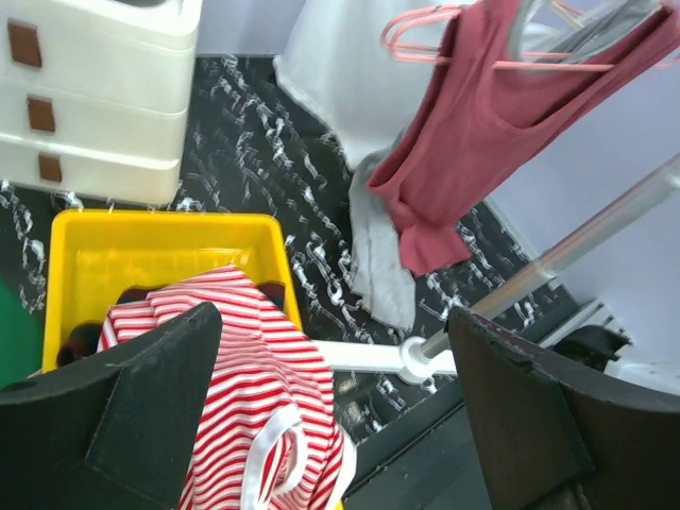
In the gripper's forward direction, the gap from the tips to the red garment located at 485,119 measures 332 mm.
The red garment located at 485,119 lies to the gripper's right.
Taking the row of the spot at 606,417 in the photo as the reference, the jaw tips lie above it.
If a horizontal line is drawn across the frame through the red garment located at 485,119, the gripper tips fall below it.
